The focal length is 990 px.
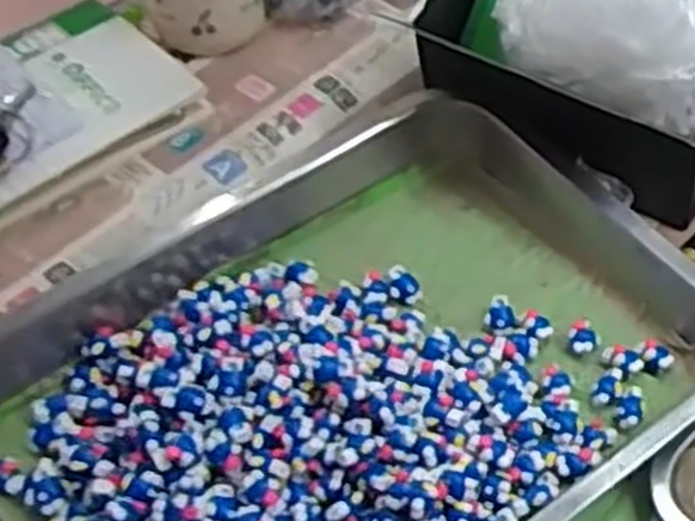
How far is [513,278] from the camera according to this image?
21.53 inches

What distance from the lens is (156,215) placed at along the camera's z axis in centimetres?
60.8

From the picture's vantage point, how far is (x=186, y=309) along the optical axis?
547 mm

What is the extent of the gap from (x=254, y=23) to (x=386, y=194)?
16.5 centimetres

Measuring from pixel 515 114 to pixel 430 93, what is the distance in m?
0.063

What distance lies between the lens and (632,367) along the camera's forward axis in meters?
0.488

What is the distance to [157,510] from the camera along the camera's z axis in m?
0.470

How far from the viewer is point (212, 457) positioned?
486 mm

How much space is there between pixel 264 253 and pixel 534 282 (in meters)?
0.151

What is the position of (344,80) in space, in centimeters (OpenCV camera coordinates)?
(0.3, -11.1, 65.4)

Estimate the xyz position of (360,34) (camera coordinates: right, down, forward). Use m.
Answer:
(0.013, -0.148, 0.687)

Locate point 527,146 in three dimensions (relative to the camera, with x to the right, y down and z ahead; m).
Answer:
(0.104, -0.066, 0.571)

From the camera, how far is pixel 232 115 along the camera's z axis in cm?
66.1

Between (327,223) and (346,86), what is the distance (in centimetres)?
10.6

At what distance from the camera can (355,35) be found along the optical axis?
0.688 m

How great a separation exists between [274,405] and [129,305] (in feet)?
0.397

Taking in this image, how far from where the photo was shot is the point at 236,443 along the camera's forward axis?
19.14 inches
